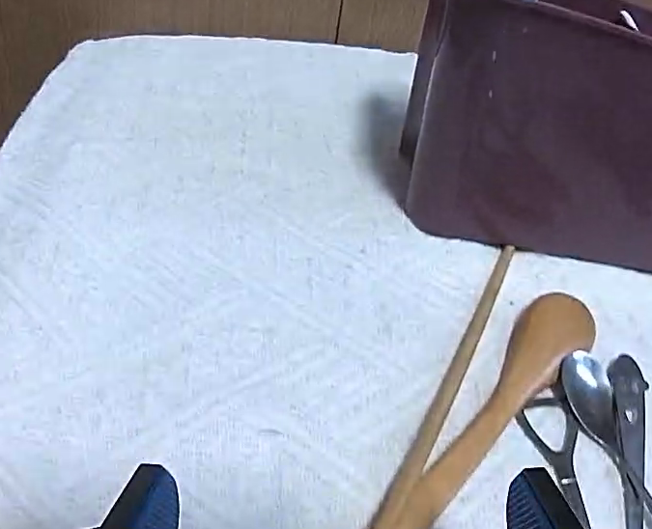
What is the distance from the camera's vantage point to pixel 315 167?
274 mm

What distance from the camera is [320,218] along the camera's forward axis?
0.810 feet

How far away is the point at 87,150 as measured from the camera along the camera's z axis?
0.851 feet

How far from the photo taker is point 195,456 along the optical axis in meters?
0.163

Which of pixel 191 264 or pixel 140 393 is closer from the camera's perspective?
pixel 140 393

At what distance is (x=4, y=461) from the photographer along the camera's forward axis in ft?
0.492

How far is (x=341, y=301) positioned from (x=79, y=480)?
4.32 inches

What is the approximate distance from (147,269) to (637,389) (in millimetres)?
190

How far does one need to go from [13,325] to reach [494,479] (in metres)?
0.167

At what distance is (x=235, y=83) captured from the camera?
32.7 centimetres

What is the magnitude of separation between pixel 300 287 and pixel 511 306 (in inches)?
3.24

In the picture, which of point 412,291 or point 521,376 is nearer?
point 521,376

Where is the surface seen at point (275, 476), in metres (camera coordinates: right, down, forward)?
(-0.015, 0.060, 0.162)

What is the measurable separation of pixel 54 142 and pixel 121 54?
0.107 metres

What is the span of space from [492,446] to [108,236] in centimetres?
16.1

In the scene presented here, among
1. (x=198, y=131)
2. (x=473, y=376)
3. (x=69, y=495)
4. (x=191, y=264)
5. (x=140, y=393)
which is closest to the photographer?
(x=69, y=495)

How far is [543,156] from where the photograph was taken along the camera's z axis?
218 millimetres

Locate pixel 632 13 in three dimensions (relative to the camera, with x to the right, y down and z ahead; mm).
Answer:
(145, -124, 241)

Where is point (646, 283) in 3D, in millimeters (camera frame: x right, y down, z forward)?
(149, 6, 248)

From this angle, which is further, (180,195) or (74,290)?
(180,195)

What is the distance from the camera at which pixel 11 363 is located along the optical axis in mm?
174

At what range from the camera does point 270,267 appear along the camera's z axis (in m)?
0.222

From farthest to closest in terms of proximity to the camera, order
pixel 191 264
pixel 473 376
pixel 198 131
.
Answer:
1. pixel 198 131
2. pixel 191 264
3. pixel 473 376
